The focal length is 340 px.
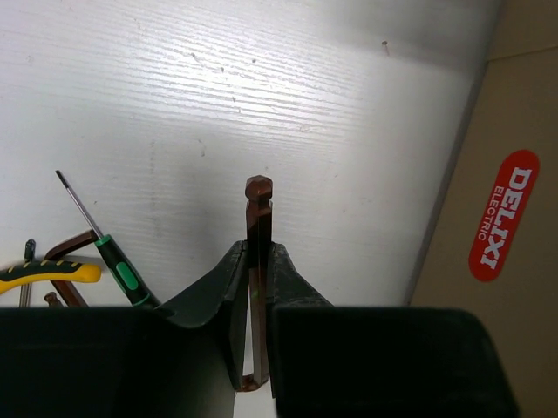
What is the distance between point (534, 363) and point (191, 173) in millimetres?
214

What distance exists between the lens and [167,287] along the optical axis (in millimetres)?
245

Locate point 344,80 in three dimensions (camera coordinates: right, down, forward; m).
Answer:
(0.048, -0.088, 0.227)

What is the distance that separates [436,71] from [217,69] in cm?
15.0

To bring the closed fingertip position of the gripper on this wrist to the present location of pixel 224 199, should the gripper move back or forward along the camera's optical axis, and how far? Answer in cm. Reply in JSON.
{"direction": "forward", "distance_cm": 8.6}

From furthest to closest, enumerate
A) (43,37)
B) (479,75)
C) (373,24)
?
1. (479,75)
2. (373,24)
3. (43,37)

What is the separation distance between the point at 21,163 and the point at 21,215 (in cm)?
3.4

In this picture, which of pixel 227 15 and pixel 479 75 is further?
pixel 479 75

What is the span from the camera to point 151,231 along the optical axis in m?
0.23

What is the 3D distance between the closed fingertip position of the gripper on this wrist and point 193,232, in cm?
10.1

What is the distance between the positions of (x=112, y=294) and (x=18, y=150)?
0.11 metres

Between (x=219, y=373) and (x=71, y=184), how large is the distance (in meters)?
0.20

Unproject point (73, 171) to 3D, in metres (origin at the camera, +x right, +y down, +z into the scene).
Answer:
(-0.126, -0.026, 0.215)

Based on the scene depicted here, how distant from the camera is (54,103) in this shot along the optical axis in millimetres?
203

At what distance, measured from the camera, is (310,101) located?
0.745ft

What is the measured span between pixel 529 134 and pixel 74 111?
26.3cm

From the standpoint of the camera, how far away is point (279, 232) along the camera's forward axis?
0.25m

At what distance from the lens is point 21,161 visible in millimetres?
208

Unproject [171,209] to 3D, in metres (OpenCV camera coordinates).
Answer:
(-0.068, -0.002, 0.231)

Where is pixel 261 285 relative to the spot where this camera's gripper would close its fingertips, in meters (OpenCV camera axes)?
(0.001, 0.014, -0.004)

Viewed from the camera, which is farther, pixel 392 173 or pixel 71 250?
pixel 392 173

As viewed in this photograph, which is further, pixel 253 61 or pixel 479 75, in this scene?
pixel 479 75

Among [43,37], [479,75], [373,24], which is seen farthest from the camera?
[479,75]

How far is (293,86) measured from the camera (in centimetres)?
22.3

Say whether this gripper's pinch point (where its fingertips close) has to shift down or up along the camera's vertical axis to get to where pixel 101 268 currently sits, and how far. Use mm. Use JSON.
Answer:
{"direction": "down", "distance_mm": 22}

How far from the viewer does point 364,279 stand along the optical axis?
270mm

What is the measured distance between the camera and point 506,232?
0.19 m
